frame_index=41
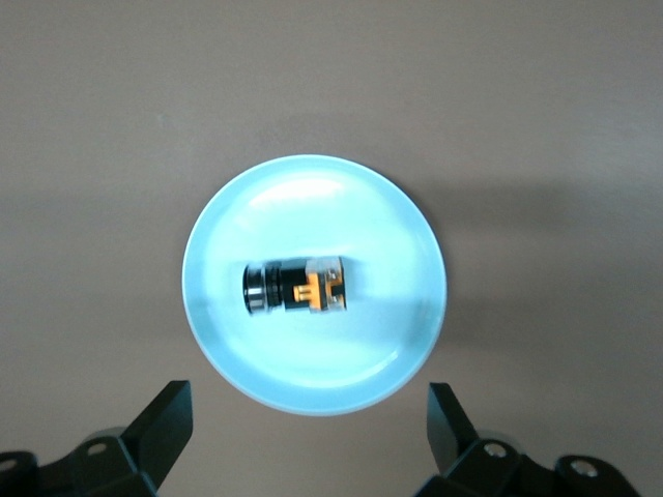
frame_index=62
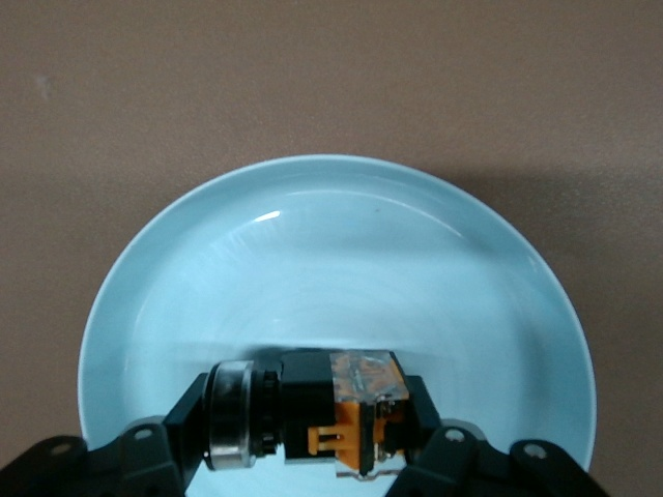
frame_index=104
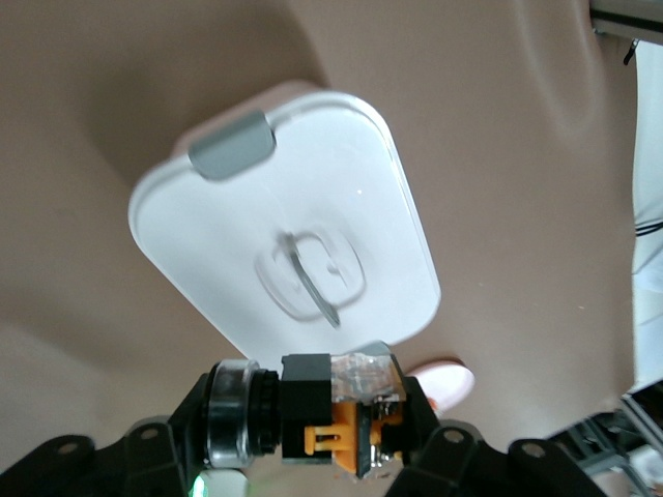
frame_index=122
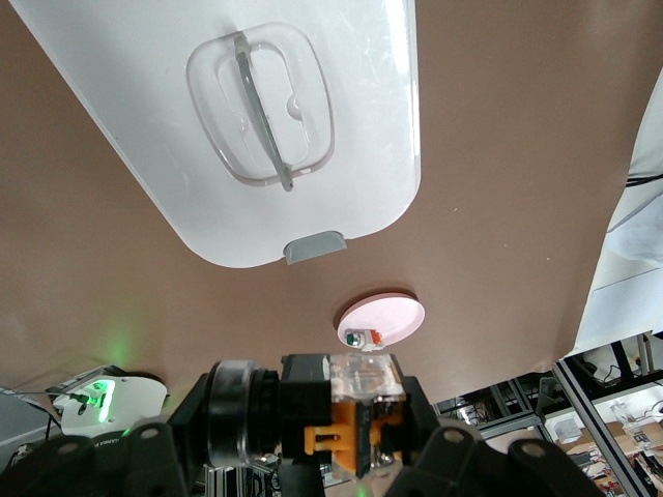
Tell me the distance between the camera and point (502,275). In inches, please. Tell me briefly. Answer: Approximately 31.7 inches.
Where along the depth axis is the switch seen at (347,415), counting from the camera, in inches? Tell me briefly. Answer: Approximately 4.9 inches.
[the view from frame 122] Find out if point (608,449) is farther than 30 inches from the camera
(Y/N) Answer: Y.
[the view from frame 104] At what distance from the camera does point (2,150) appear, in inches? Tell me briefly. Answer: Its depth is about 16.1 inches.
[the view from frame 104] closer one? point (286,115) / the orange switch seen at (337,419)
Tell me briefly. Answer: The orange switch seen at (337,419) sits closer.
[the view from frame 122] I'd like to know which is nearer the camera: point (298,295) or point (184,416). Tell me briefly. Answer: Point (184,416) is in front.
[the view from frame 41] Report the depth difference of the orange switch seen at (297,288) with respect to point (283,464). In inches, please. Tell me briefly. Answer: Close to -2.7 inches.
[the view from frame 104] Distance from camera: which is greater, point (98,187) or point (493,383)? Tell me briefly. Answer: That would be point (493,383).
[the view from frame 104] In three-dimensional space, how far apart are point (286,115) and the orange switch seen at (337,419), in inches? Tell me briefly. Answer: Just about 9.3 inches.
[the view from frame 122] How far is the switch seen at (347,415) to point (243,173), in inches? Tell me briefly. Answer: About 10.1 inches, straight-line.
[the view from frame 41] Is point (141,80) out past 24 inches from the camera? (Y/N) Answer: N.
